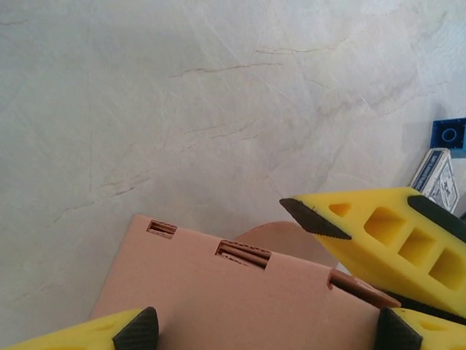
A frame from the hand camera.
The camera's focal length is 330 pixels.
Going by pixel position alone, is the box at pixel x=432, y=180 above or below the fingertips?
above

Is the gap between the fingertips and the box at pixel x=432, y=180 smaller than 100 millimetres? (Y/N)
N

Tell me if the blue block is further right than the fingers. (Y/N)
Y

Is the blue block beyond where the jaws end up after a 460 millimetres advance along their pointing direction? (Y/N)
N

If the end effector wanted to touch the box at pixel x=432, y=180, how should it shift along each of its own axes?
right 157 millimetres, down 42 millimetres, forward 214 millimetres

